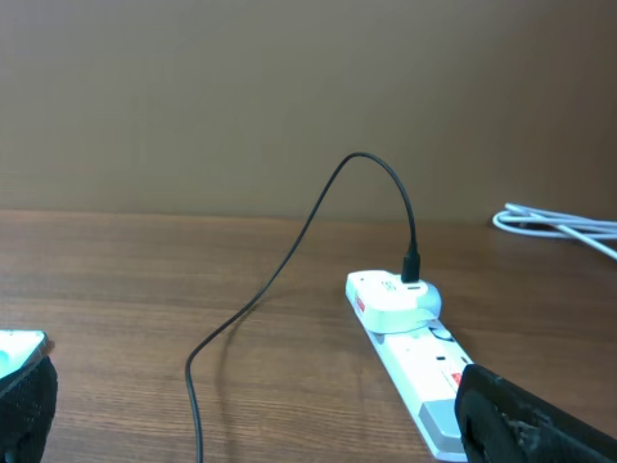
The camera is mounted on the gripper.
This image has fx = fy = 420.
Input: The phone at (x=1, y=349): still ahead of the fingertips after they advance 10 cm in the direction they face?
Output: Yes
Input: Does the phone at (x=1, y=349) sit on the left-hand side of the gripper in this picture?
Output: Yes
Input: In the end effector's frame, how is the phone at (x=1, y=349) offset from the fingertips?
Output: Left 22.3 cm / down 17.2 cm / forward 21.1 cm
